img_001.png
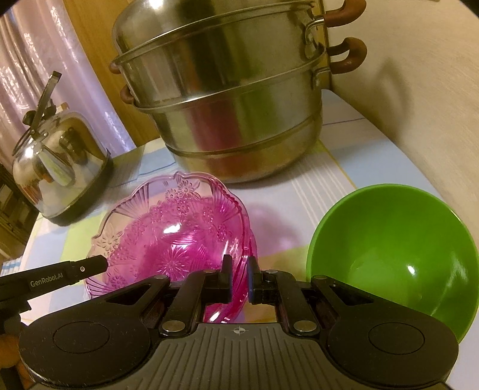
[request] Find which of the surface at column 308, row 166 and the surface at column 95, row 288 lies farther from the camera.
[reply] the surface at column 308, row 166
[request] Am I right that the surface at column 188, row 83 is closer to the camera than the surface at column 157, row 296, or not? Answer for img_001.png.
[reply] no
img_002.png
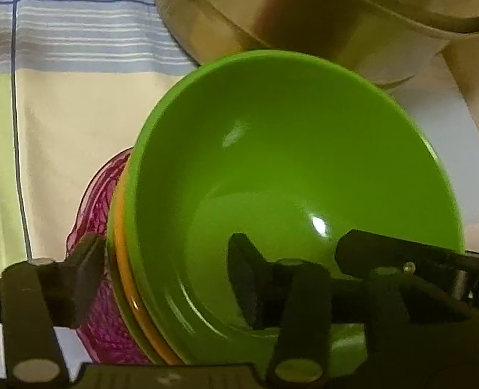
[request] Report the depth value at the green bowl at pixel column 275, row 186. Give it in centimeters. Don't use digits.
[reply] twenty-two centimetres
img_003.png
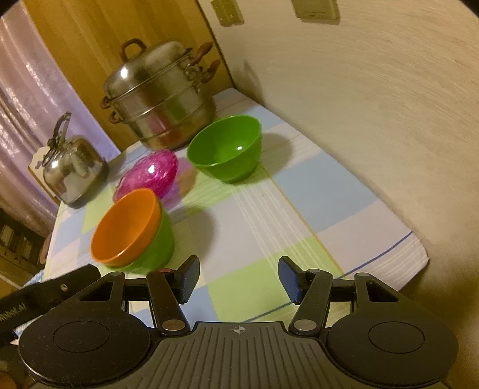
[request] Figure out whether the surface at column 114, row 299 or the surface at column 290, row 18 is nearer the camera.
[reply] the surface at column 114, row 299
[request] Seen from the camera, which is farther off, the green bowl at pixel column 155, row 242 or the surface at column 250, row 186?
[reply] the surface at column 250, row 186
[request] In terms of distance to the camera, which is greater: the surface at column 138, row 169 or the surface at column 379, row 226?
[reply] the surface at column 138, row 169
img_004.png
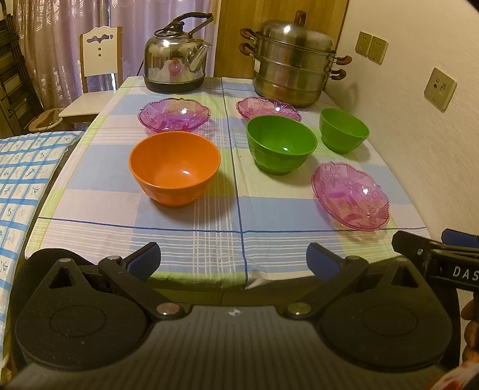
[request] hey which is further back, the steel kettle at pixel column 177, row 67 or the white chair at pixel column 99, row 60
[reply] the white chair
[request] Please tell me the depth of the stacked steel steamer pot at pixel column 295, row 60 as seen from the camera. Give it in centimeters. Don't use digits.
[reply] fifty-seven centimetres
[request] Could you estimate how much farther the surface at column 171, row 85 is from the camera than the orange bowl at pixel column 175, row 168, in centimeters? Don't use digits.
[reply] twenty-five centimetres
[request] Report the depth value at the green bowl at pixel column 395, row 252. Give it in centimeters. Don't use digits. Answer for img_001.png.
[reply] seventeen centimetres
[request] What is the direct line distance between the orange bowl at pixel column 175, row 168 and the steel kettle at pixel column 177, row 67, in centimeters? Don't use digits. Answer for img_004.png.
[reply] forty-one centimetres
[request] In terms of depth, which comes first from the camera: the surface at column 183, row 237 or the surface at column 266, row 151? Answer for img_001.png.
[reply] the surface at column 183, row 237
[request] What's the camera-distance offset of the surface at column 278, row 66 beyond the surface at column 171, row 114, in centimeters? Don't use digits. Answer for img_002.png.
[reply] three centimetres
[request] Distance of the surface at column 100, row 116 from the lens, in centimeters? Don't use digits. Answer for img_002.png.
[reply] twenty-nine centimetres
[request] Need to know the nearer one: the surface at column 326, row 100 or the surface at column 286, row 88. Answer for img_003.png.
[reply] the surface at column 326, row 100
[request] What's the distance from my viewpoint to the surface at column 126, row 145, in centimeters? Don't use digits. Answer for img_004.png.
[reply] forty-seven centimetres
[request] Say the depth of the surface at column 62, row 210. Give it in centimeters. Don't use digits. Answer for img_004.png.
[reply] thirty-three centimetres
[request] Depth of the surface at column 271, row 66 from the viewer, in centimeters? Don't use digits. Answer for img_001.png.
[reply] eighteen centimetres
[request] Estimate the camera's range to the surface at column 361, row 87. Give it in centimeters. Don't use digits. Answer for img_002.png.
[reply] nineteen centimetres
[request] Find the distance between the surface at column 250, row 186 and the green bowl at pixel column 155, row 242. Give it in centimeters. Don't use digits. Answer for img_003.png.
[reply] twenty centimetres
